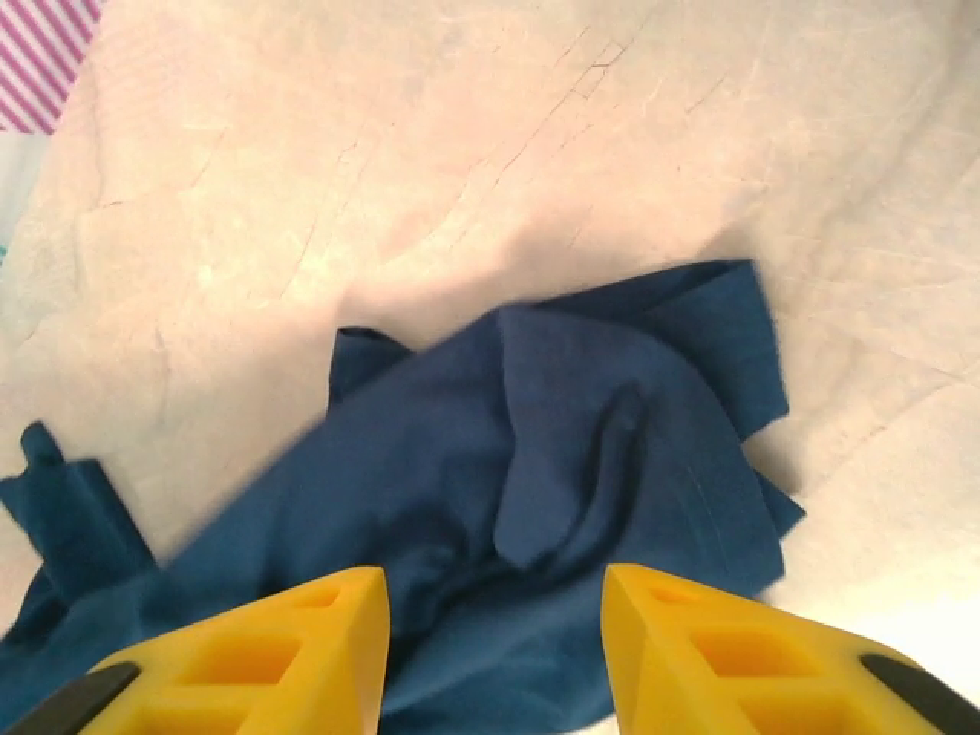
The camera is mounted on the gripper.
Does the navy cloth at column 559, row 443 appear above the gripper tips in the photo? yes
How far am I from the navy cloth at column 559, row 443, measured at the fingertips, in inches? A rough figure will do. 4
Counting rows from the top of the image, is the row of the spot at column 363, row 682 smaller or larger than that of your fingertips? larger
